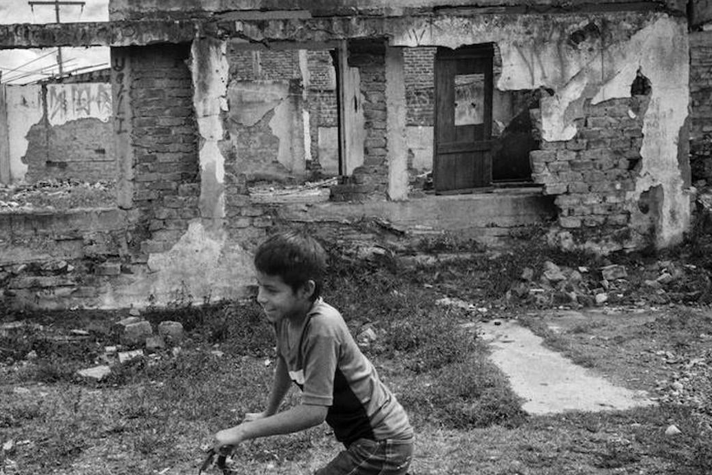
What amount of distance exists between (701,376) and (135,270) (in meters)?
5.64

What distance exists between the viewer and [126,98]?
28.5 feet

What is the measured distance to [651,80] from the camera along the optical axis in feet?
30.6

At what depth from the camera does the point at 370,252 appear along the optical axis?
8811mm

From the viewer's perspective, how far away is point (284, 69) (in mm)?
24854

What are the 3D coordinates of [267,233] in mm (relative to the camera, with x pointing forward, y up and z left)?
(8756, 43, 1008)

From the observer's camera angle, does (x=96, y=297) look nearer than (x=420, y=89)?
Yes

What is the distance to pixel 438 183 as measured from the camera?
10877 mm

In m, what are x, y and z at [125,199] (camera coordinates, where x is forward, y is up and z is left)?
(8.73, 0.43, 2.64)

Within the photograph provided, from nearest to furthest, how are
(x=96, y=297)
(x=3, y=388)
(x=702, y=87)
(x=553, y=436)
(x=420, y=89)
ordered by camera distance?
(x=553, y=436) → (x=3, y=388) → (x=96, y=297) → (x=702, y=87) → (x=420, y=89)

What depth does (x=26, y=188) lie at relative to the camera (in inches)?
746

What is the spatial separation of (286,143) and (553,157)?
11.3 m

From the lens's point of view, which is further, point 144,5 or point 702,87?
point 702,87

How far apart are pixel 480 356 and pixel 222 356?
216 cm

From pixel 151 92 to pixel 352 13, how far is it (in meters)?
2.67

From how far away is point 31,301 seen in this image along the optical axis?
8.16 m

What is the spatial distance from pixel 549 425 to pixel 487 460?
0.74 metres

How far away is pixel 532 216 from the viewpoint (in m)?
9.40

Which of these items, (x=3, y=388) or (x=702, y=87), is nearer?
(x=3, y=388)

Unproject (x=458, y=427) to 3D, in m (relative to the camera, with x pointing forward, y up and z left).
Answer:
(4.80, -1.16, -0.62)

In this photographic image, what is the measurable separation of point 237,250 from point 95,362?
8.08ft

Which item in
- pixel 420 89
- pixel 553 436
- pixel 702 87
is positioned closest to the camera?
pixel 553 436

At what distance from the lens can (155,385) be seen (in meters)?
5.78
